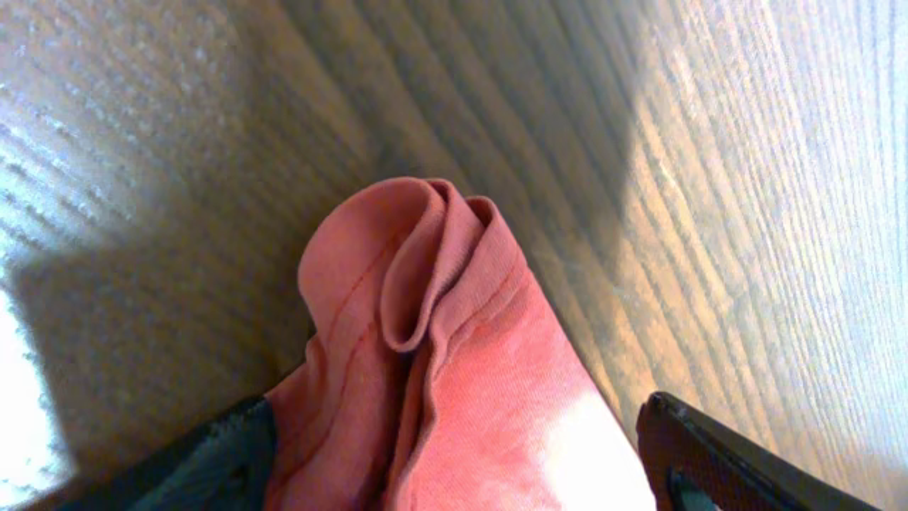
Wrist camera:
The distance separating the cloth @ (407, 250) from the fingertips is 1.4 in.
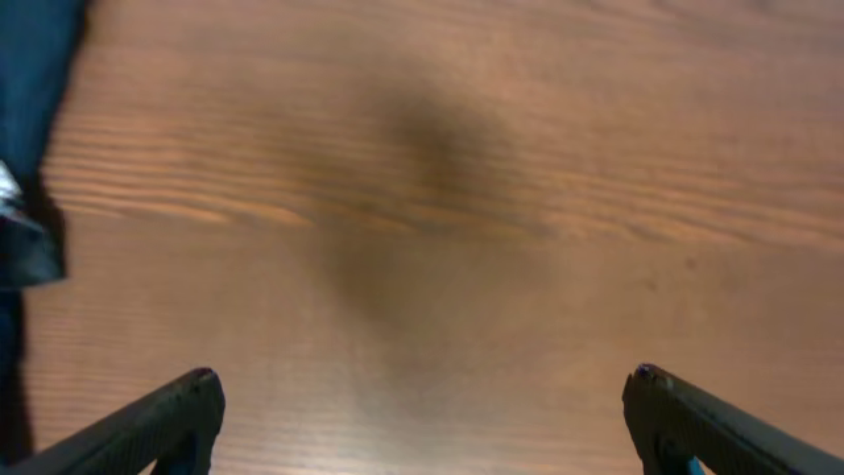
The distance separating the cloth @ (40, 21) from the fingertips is 16.8 in.
